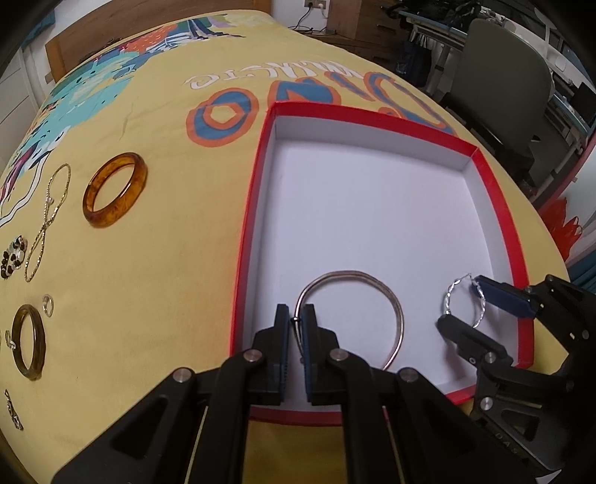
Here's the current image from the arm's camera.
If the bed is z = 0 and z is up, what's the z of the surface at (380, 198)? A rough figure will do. roughly 0 in
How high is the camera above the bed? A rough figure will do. roughly 5 in
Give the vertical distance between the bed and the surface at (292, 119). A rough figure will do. roughly 1 in
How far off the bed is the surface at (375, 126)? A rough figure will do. roughly 1 in
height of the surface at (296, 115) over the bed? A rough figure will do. roughly 1 in
